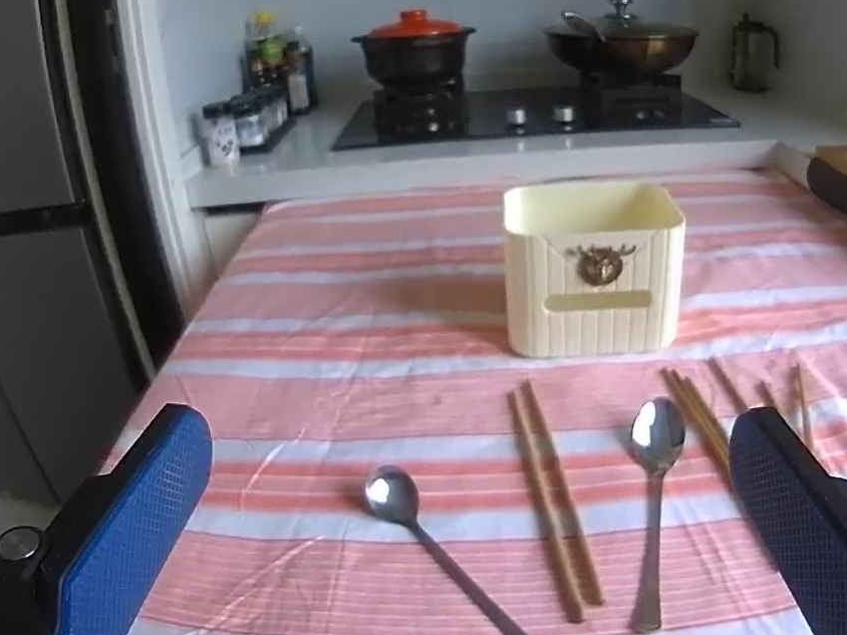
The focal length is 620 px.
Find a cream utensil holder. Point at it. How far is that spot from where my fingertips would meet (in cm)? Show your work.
Where the fingertips would meet: pixel (465, 396), depth ≈ 13.1 cm
Cream utensil holder: pixel (591, 252), depth ≈ 50.6 cm
Forward = object depth − fingertip depth = 50.6 − 13.1 = 37.5 cm
Right of the fingertips ≈ 10.3 cm
Down from the fingertips ≈ -2.0 cm
Total distance = √(forward² + right² + down²) = √(37.5² + 10.3² + (-2.0)²) = 38.9 cm
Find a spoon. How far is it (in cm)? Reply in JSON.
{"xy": [390, 492], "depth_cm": 38.8}
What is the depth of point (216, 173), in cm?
98.6
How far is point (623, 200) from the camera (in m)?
0.608
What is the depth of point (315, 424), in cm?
48.1
